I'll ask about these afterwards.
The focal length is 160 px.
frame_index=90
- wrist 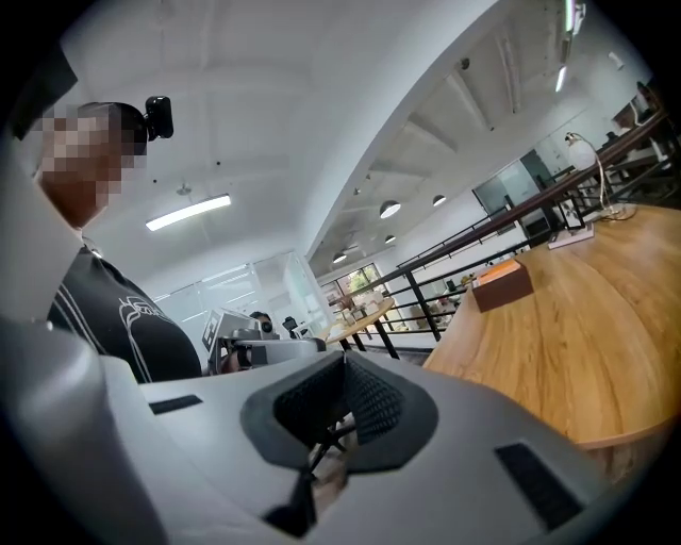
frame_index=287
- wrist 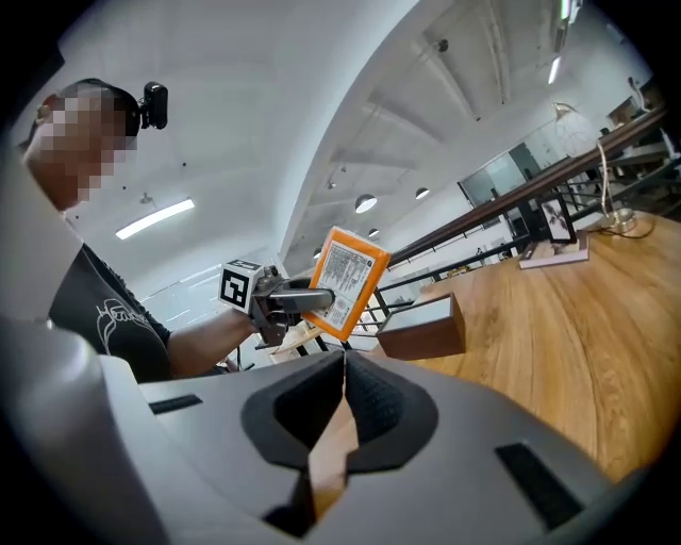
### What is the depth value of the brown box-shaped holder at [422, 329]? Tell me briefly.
Estimated at 1.1ft.

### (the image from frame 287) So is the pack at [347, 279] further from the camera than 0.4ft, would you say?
Yes.

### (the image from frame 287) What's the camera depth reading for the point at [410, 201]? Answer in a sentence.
That's 20.4ft.

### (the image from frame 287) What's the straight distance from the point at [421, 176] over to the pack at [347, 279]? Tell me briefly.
Looks like 22.4ft.

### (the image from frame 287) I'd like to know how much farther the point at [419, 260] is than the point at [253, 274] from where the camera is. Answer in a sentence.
The point at [419, 260] is 21.0ft farther back.

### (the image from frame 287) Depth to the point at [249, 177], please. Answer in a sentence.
The camera is 8.8ft from the point at [249, 177].

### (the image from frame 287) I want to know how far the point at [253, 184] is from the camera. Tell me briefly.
9.4ft, roughly.

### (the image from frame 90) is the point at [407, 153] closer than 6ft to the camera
No.

